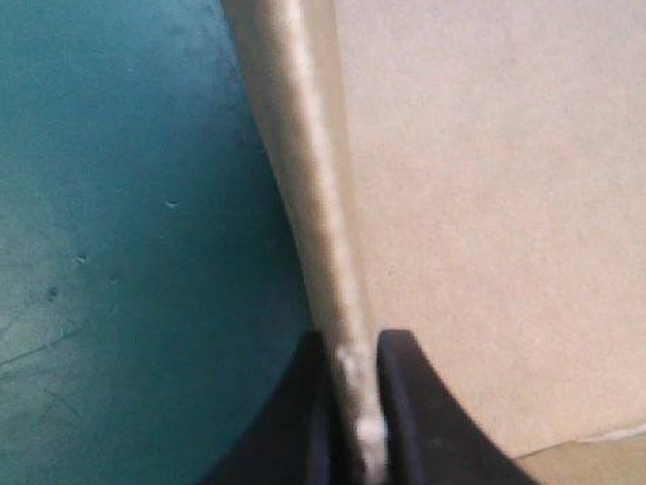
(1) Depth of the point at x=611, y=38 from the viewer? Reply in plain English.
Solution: The point at x=611, y=38 has a depth from the camera of 18.6 centimeters.
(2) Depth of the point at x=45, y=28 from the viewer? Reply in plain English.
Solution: The point at x=45, y=28 has a depth from the camera of 18.9 centimeters.
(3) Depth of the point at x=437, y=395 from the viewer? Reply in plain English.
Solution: The point at x=437, y=395 has a depth from the camera of 9.3 centimeters.
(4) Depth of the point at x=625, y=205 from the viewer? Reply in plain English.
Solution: The point at x=625, y=205 has a depth from the camera of 19.8 centimeters.
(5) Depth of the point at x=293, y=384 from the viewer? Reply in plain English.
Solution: The point at x=293, y=384 has a depth from the camera of 9.7 centimeters.
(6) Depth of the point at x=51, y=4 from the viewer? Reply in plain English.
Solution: The point at x=51, y=4 has a depth from the camera of 18.8 centimeters.
